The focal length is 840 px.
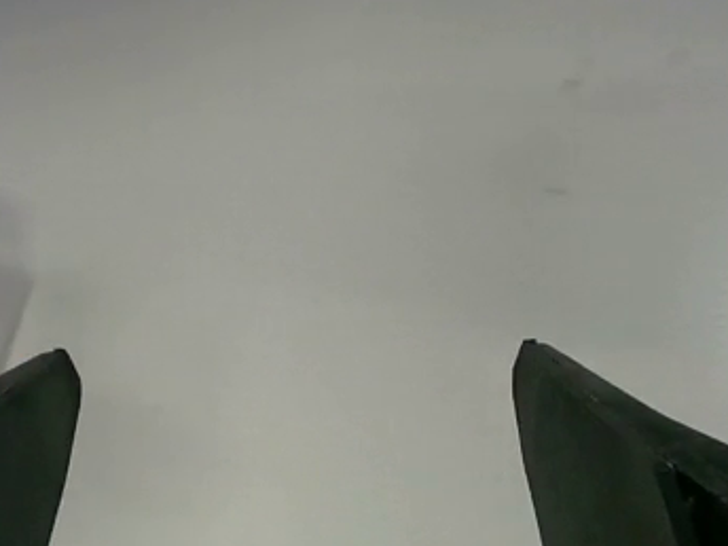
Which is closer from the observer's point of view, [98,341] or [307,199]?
[307,199]

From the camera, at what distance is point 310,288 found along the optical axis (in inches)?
16.20

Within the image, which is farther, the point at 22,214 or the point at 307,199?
the point at 22,214

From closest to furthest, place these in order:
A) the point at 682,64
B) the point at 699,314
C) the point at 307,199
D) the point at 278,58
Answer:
1. the point at 699,314
2. the point at 682,64
3. the point at 307,199
4. the point at 278,58

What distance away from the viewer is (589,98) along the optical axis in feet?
1.217

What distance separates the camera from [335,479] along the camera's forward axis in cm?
37.8

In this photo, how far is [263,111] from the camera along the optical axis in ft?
1.501

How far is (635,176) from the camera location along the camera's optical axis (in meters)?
0.352

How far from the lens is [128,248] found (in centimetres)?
47.8

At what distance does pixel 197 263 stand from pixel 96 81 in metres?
0.167

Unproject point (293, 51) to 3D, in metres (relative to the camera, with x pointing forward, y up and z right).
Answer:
(0.459, 0.122, -0.039)

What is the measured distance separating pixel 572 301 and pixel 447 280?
57 millimetres

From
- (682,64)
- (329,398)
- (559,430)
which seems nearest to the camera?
(559,430)

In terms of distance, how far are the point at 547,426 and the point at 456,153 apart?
27.4 cm

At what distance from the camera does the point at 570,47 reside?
38.2cm

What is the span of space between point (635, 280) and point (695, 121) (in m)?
0.070

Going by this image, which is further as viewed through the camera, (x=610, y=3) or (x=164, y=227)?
(x=164, y=227)

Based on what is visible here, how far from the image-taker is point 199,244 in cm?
45.3

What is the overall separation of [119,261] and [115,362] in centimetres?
6.0

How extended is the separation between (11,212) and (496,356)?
34.6 centimetres

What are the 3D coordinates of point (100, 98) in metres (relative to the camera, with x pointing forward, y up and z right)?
(0.525, 0.112, -0.169)

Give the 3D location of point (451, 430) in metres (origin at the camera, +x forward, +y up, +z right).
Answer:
(0.359, -0.067, 0.037)

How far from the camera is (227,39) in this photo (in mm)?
487
